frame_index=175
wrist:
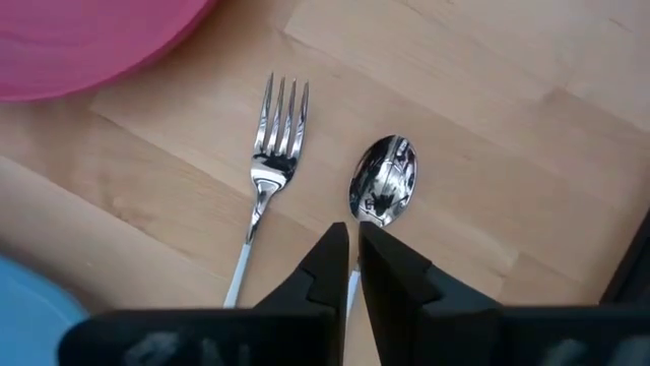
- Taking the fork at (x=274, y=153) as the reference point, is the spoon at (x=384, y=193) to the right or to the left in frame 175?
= right
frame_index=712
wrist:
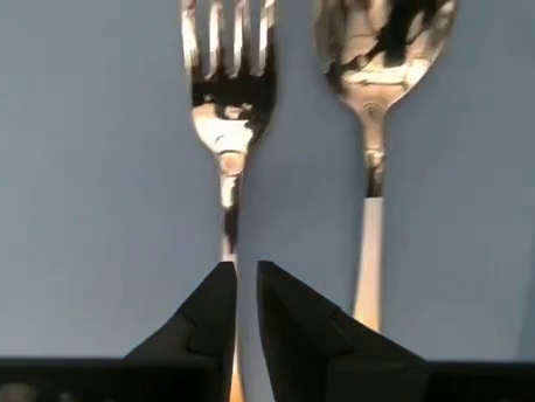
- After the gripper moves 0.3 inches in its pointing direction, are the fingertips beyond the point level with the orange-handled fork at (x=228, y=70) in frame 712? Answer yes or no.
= no
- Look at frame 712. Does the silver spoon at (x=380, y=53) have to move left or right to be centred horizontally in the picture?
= left
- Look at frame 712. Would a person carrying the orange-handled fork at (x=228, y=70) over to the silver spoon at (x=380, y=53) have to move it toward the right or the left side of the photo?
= right
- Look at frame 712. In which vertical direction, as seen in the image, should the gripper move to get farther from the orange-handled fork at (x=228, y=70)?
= down
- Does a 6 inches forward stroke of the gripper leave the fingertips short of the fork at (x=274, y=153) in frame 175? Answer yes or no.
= no
